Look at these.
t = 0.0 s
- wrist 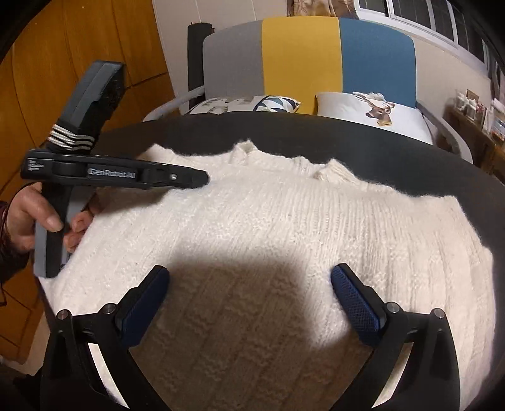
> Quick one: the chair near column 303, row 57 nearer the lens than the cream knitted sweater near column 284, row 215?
No
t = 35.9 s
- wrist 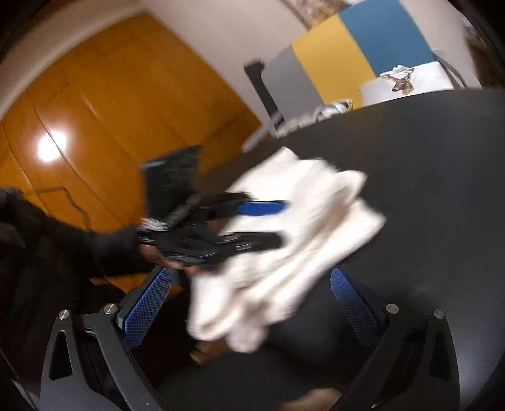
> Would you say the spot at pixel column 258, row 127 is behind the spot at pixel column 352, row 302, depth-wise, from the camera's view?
Yes
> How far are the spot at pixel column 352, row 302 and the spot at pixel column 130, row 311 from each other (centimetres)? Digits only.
10.6
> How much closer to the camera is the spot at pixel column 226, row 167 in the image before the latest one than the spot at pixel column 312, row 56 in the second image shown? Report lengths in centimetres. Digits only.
70.6
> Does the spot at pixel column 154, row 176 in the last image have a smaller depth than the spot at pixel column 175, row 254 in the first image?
No
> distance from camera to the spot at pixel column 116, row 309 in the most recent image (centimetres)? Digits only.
6.7
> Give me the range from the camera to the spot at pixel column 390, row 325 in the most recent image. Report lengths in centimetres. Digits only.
5.3
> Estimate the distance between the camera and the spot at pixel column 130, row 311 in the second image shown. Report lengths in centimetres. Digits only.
6.8
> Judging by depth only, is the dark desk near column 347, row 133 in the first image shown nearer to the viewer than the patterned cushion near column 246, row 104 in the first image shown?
Yes
